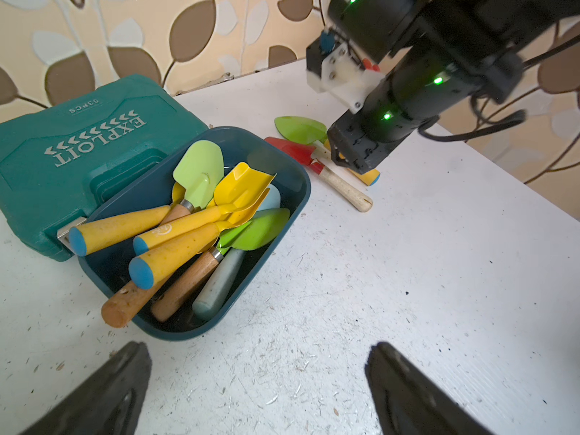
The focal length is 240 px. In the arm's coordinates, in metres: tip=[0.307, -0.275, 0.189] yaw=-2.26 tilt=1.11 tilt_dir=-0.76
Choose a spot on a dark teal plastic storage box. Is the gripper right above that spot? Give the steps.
Dark teal plastic storage box: pixel (147, 194)
Going straight down, the gripper lands at: (235, 386)
Offset right in the picture ≈ -0.115 m
Offset up in the picture ≈ 0.174 m
Picture right, in the arm's axes = (cos(yaw), sin(yaw)) = (cos(-2.26), sin(-2.26)) = (-0.636, -0.772)
Picture up, in the arm's axes = (-sin(yaw), cos(yaw)) = (0.772, -0.636)
Move = offset right * picture right + offset up * picture up = -0.115 * (-0.636, -0.772) + 0.174 * (0.772, -0.636) = (0.207, -0.022) m
Target = tip + move = (0.307, -0.275) + (0.207, -0.022) = (0.514, -0.297) m
Distance to move = sqrt(0.207^2 + (-0.022)^2) = 0.208 m
Lined up (within 0.02 m)? 0.208 >= 0.02, so no
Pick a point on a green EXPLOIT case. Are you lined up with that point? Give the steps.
Green EXPLOIT case: pixel (53, 162)
Going straight down, the gripper lands at: (235, 386)
Offset right in the picture ≈ -0.227 m
Offset up in the picture ≈ 0.202 m
Picture right, in the arm's axes = (cos(yaw), sin(yaw)) = (cos(-2.26), sin(-2.26)) = (-0.636, -0.772)
Picture up, in the arm's axes = (-sin(yaw), cos(yaw)) = (0.772, -0.636)
Move = offset right * picture right + offset up * picture up = -0.227 * (-0.636, -0.772) + 0.202 * (0.772, -0.636) = (0.300, 0.047) m
Target = tip + move = (0.307, -0.275) + (0.300, 0.047) = (0.607, -0.228) m
Distance to move = sqrt(0.300^2 + 0.047^2) = 0.304 m
Lined up (within 0.02 m)? 0.304 >= 0.02, so no
